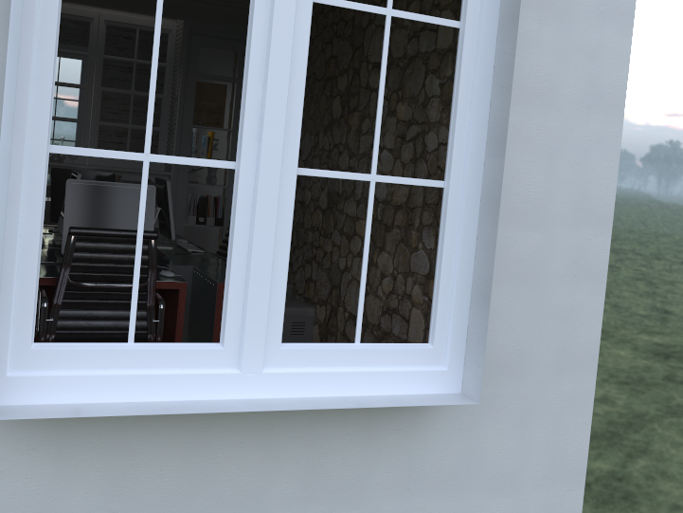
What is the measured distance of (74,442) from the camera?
2623mm

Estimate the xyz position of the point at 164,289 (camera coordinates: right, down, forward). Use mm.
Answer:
(-1027, 189, 4946)

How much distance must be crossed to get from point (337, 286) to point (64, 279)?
220 cm

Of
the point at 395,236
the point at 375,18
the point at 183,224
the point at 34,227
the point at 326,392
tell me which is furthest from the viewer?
the point at 183,224

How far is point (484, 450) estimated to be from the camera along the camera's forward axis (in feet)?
10.5

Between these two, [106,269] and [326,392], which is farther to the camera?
[106,269]

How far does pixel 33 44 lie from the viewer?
7.53ft

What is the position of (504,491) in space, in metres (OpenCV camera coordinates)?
(0.62, 0.89, 3.25)

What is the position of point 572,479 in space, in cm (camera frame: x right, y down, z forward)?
(92, 88, 337)

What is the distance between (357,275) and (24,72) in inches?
135

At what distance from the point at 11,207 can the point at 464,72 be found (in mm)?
1488

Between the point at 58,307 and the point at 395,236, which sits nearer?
the point at 58,307

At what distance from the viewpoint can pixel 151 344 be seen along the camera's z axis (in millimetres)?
2560

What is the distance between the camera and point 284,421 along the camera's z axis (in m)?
2.87

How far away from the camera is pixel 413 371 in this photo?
287 cm

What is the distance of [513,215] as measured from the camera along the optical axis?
122 inches

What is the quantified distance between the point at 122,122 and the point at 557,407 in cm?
603

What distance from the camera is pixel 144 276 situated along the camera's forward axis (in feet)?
13.9

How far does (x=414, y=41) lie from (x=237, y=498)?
304 centimetres

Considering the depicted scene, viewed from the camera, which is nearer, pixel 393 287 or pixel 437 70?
pixel 437 70

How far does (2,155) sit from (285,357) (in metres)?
1.03

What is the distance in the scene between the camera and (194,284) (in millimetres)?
5136

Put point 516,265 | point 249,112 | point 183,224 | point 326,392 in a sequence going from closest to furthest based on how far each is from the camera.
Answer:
point 249,112, point 326,392, point 516,265, point 183,224
